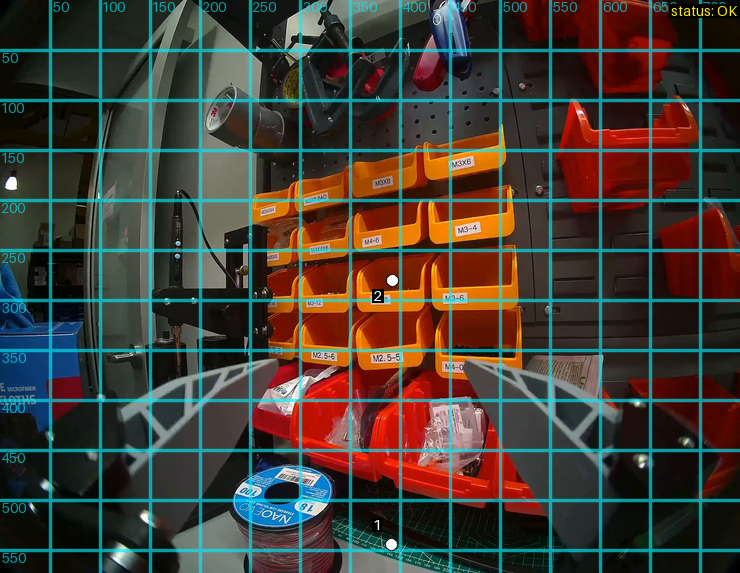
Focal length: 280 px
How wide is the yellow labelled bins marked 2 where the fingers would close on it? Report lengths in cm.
About 9.7 centimetres.
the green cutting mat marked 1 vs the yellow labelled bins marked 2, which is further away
The yellow labelled bins.
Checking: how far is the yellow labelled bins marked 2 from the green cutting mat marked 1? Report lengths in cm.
About 31.6 centimetres.
